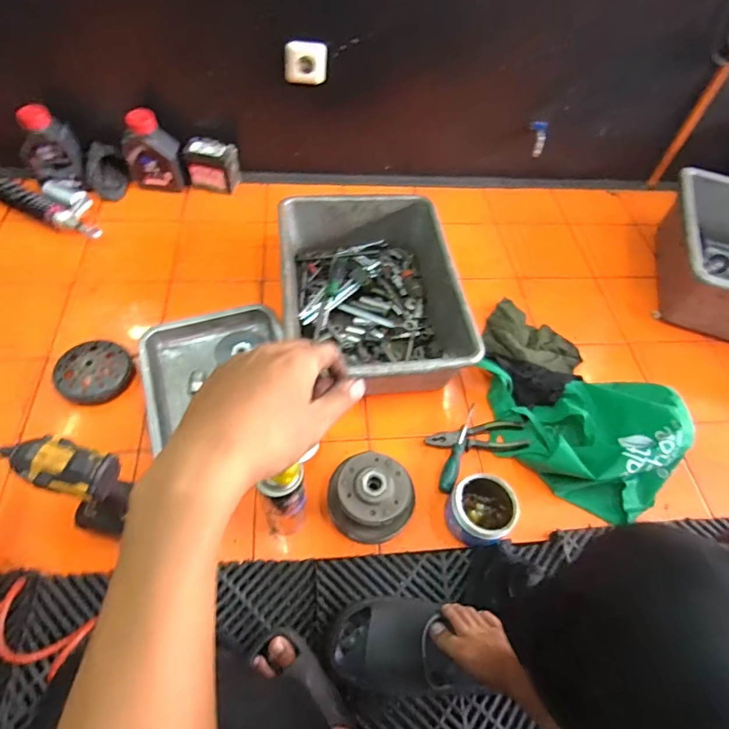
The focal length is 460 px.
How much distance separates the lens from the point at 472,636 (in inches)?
23.73

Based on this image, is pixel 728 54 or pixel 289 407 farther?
pixel 728 54

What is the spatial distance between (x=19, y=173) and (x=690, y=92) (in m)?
1.69

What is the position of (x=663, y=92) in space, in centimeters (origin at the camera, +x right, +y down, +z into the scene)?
(75.2, -68.5, 116.3)

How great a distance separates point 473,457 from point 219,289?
2.157ft

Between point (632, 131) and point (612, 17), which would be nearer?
point (612, 17)

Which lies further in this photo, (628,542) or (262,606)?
(262,606)

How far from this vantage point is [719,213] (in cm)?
119.6

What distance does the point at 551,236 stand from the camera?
3.949 feet

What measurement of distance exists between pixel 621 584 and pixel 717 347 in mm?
1024

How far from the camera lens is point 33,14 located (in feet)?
3.30

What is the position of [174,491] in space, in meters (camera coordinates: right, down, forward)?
(-0.093, 0.062, 0.227)

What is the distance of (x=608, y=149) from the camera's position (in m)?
1.27

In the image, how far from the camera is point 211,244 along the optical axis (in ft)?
3.68

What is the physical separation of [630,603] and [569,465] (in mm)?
562

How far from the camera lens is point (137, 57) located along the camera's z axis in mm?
1097

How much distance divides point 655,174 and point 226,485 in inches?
62.52

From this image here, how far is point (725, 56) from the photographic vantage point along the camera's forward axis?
108.5 cm

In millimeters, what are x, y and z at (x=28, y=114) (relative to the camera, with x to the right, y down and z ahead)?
(-743, -553, 1024)

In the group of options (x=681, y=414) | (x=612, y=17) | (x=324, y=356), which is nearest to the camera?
(x=324, y=356)

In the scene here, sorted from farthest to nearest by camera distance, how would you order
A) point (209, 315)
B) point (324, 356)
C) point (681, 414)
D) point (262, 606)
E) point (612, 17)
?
point (612, 17) → point (209, 315) → point (681, 414) → point (262, 606) → point (324, 356)

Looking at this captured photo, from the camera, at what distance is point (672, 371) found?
1060 mm

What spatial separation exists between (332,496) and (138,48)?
1.12 m
